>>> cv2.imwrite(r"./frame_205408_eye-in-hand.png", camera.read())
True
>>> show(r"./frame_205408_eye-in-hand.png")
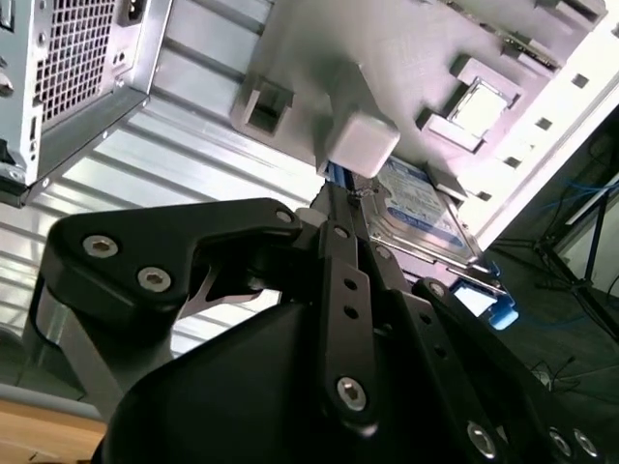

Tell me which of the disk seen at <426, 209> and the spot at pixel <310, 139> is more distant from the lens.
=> The spot at pixel <310, 139>.
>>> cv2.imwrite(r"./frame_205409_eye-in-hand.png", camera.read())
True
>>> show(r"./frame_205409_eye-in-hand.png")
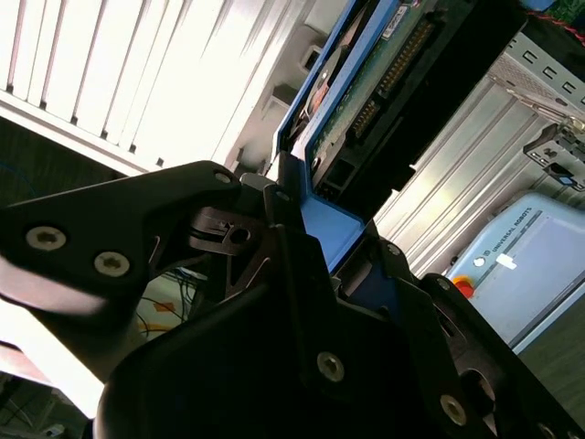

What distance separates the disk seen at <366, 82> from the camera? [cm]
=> 12.8 centimetres.
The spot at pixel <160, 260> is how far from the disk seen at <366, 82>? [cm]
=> 9.1 centimetres.
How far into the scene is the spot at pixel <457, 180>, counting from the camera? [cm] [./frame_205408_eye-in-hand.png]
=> 34.8 centimetres.
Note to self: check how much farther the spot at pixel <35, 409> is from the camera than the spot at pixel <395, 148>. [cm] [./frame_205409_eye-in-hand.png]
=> 193.7 centimetres.
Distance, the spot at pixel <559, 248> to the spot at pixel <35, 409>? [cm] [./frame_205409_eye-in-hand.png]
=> 263.5 centimetres.
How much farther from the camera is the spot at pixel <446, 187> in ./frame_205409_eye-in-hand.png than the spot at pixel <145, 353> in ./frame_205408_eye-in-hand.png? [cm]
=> 44.3 centimetres.
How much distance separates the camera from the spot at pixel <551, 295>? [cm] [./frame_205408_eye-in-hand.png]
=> 151.6 centimetres.
